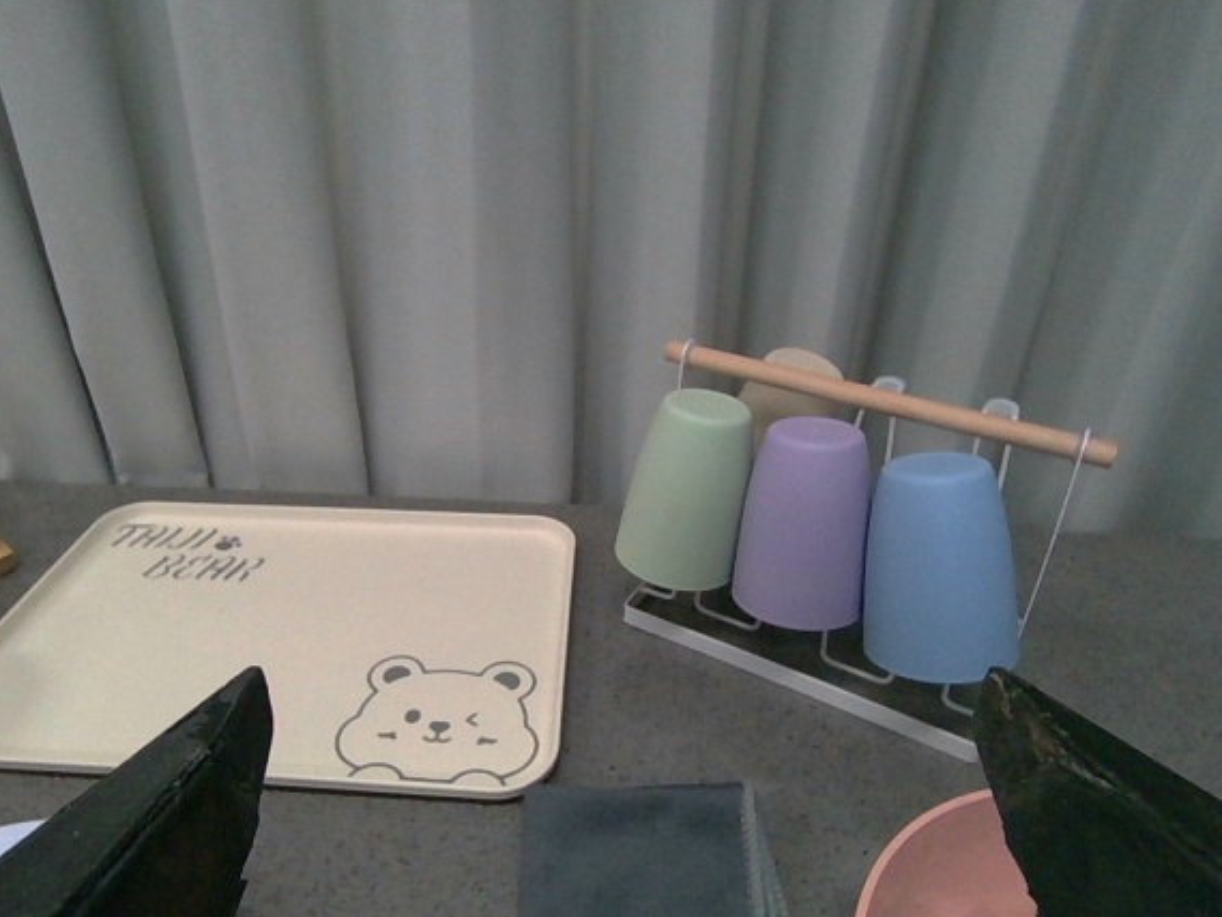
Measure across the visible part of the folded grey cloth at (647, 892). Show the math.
Real span ≈ 12.1 cm
Opposite edges: (520, 892), (782, 892)
Apparent span = 782 - 520 = 262 px
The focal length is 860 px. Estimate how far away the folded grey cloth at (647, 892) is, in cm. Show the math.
Distance = focal length · real span / apparent span = 860 · 12.1 / 262 = 39.7 cm
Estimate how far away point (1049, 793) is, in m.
0.09
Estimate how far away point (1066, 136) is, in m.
0.57
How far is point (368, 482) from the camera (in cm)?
74.1
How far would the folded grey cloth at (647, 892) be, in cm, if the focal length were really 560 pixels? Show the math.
Distance = focal length · real span / apparent span = 560 · 12.1 / 262 = 25.9 cm
